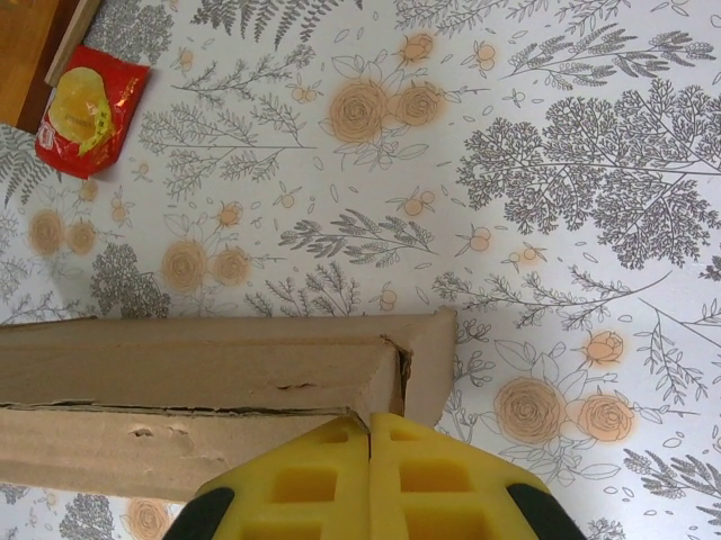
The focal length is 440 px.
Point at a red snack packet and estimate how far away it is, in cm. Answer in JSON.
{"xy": [88, 115], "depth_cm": 35.2}
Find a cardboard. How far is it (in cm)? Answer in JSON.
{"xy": [131, 430], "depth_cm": 10.1}
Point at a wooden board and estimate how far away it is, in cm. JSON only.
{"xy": [34, 25], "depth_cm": 36.9}
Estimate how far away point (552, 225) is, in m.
0.26
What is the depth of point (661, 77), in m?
0.25
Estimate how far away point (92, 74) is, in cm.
34.7
